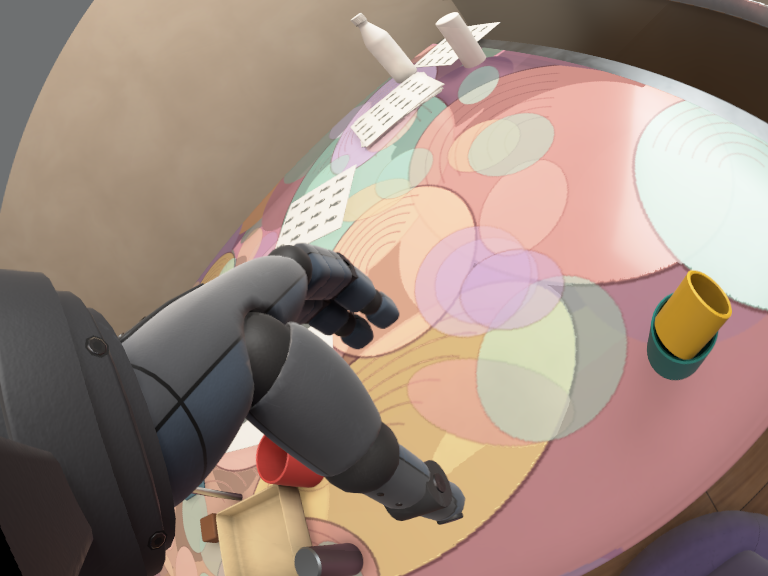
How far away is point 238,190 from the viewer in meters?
1.357

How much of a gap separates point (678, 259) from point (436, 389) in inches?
10.67

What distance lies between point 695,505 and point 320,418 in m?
1.023

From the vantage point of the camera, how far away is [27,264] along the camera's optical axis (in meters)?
1.074

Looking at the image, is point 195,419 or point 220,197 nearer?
point 195,419

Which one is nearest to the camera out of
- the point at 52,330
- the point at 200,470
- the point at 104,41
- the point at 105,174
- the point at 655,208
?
the point at 52,330

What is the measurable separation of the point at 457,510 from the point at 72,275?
2.046 meters

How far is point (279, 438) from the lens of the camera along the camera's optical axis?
69mm

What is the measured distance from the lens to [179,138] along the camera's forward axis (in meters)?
1.111

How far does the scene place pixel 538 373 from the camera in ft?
0.884

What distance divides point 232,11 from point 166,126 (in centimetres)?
53.1

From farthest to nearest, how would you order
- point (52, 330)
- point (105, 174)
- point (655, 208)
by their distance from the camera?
point (105, 174)
point (655, 208)
point (52, 330)

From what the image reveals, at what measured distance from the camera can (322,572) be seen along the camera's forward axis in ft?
0.752

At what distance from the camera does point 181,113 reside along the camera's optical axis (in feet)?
3.446

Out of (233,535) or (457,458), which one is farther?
(233,535)

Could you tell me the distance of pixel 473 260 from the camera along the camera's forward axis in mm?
375

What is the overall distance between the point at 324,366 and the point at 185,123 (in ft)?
4.774

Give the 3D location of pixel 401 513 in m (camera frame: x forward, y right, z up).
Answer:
(0.090, 0.006, -0.072)

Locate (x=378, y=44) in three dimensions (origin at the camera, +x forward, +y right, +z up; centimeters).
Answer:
(67.6, -1.4, 60.0)

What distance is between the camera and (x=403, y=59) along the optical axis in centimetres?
71.9

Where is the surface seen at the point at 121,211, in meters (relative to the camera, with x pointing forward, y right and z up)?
(1.188, -1.209, 0.352)

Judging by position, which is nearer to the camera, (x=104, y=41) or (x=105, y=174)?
(x=104, y=41)

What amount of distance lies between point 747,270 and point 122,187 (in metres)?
1.813
